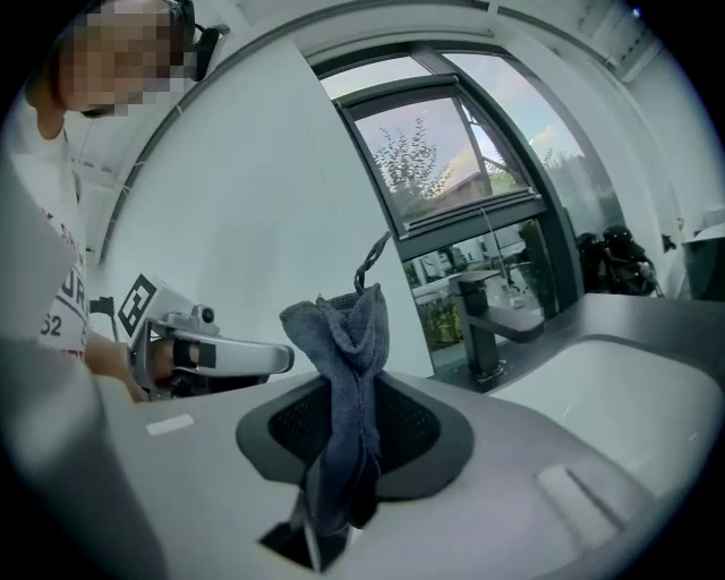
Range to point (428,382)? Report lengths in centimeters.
8 centimeters.
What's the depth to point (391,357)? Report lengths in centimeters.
35 centimeters.
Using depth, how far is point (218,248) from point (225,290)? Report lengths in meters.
0.14 meters.
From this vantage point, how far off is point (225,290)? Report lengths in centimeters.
43 centimeters.
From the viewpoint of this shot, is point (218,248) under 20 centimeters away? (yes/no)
No.
